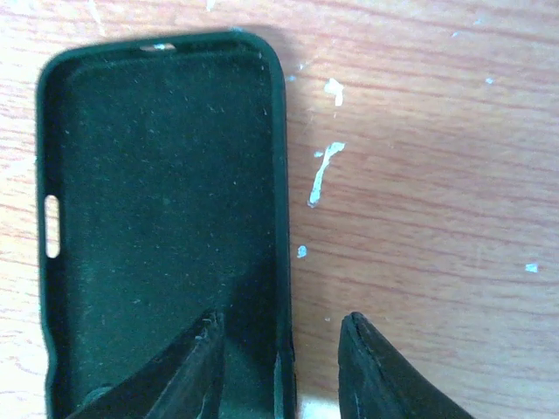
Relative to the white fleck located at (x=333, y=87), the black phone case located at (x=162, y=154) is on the left in the image.
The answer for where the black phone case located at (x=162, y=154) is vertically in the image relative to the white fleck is down.
